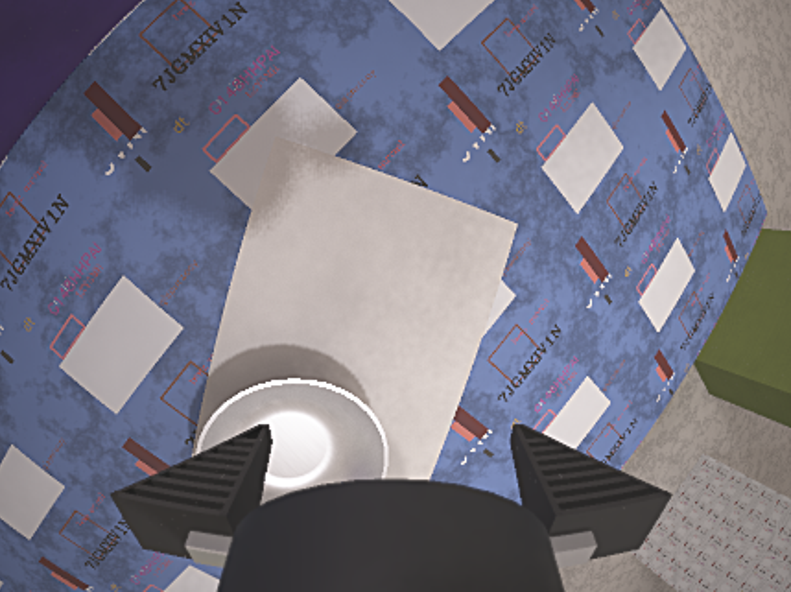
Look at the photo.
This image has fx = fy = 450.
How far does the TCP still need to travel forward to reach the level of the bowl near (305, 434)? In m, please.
0.153 m.

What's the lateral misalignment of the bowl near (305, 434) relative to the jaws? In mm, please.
Close to 67 mm left.

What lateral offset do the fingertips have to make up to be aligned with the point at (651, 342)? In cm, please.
29.8 cm right.

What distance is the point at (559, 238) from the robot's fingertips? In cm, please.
It's 30.5 cm.

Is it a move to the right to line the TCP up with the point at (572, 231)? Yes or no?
yes

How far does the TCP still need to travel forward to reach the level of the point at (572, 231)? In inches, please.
Looks like 10.6 in.

